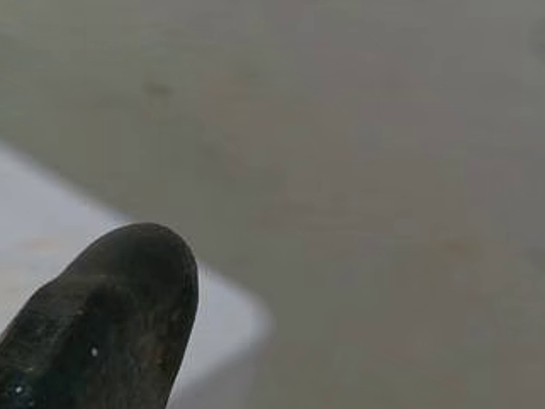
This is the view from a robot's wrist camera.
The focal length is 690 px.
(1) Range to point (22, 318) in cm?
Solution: 7.4 cm
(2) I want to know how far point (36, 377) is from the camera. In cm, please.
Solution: 6.5 cm
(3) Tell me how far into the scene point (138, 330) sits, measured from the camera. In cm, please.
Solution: 8.1 cm
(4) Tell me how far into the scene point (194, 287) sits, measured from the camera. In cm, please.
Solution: 10.4 cm
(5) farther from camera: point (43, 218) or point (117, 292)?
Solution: point (43, 218)
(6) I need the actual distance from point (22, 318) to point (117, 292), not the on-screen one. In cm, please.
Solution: 1.0 cm
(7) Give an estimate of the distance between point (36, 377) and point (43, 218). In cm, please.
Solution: 28.0 cm
